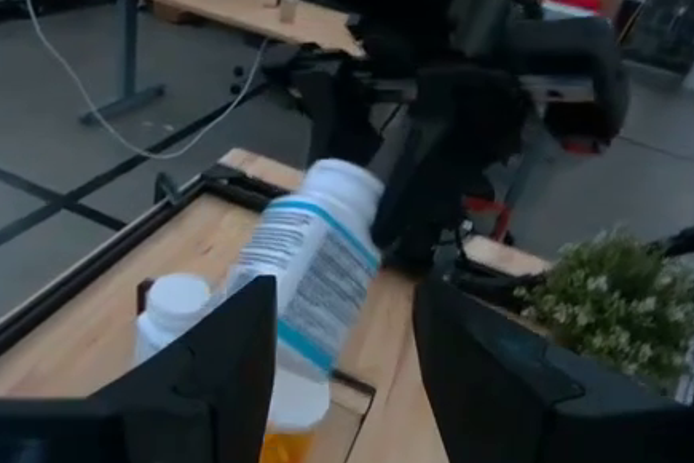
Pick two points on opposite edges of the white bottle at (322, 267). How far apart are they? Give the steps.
Actual span ≈ 5.3 cm
Edge pixels: (254, 231), (366, 290)
Span in the image = sqrt((366 - 254)^2 + (290 - 231)^2) = 127 px
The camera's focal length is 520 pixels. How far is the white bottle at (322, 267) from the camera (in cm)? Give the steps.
Distance = focal length * actual span / span in the image = 520 * 5.3 / 127 = 21.7 cm
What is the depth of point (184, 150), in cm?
266.8
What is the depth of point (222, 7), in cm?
215.4
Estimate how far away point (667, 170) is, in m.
3.781
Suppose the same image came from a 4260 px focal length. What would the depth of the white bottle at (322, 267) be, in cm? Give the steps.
Distance = focal length * actual span / span in the image = 4260 * 5.3 / 127 = 177.8 cm
